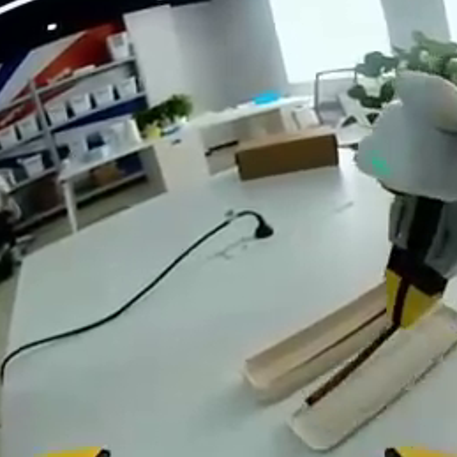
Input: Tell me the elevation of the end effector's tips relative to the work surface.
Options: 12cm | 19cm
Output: 19cm
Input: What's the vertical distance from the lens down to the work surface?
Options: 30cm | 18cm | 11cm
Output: 30cm
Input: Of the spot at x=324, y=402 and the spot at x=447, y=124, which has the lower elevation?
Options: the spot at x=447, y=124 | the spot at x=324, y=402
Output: the spot at x=324, y=402
